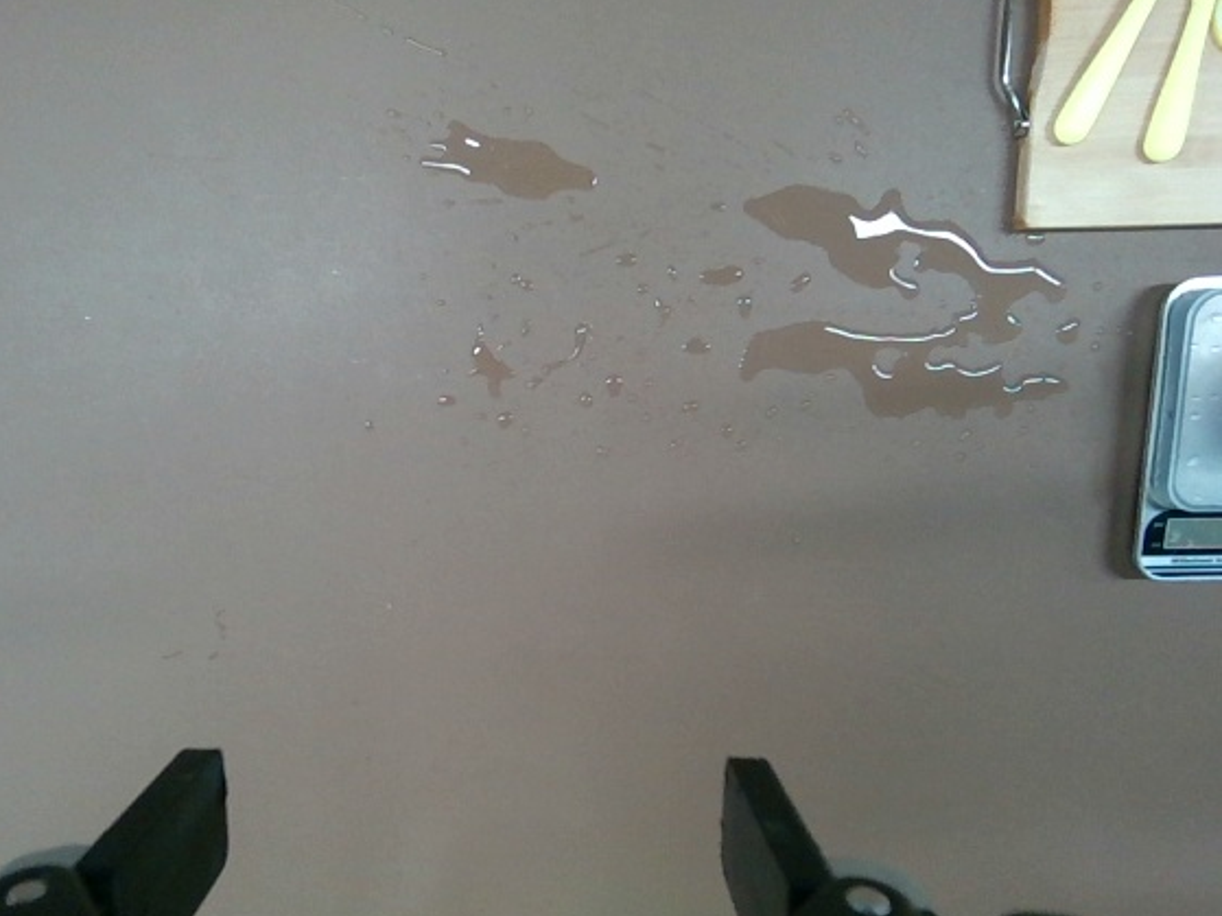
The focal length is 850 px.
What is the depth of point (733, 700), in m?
0.629
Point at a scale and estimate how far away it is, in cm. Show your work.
Position in the image: (1181, 484)
Endpoints: (1178, 285), (1178, 578)
Size in the image = 578 - 285 = 293 px
Actual size ≈ 19.9 cm
Distance = focal length * actual size / size in the image = 850 * 19.9 / 293 = 57.7 cm
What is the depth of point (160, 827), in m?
0.126
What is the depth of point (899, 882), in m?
0.651
